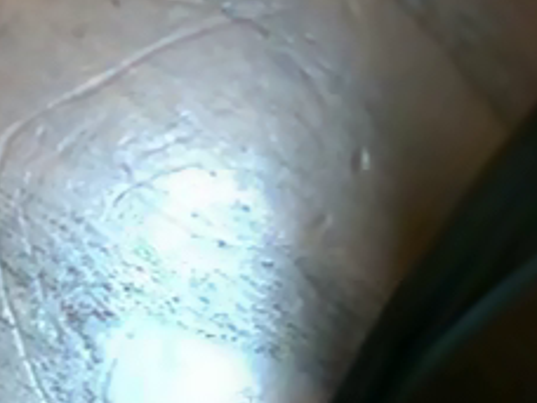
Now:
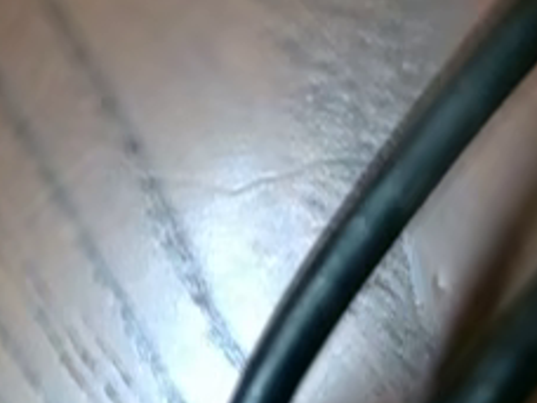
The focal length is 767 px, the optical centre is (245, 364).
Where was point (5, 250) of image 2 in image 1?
out of view
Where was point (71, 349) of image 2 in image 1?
out of view
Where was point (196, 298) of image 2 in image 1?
out of view
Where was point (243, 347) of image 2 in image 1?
out of view
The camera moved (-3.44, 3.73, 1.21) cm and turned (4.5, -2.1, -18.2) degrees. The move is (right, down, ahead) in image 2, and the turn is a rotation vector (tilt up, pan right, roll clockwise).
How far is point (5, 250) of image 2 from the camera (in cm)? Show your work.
Same point in image 1: out of view, so can't triangulate
Estimated depth: about 10.9 cm
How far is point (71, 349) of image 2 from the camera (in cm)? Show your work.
Same point in image 1: out of view, so can't triangulate
Estimated depth: about 10.9 cm
